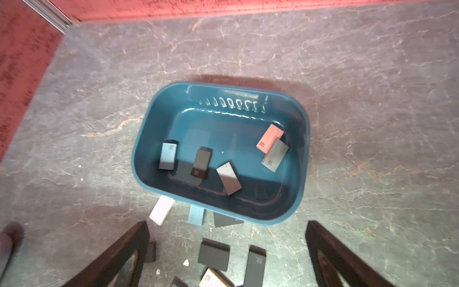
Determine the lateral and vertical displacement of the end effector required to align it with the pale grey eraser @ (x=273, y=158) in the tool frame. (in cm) right: 7.1 centimeters; down: 4.7 centimeters
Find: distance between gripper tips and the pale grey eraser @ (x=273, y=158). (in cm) roughly 17.2 centimeters
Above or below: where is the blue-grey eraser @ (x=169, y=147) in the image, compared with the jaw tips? above
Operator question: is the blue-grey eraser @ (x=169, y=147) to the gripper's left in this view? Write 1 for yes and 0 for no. 1
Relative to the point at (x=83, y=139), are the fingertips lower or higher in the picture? lower
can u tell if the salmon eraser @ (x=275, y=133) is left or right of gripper right
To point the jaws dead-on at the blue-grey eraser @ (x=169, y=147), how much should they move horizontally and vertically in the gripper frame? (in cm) left: 10.5 centimeters; down: 5.3 centimeters
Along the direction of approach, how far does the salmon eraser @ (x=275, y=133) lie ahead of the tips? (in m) roughly 0.180 meters
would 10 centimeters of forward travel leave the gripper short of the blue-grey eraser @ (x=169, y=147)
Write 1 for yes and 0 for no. 1
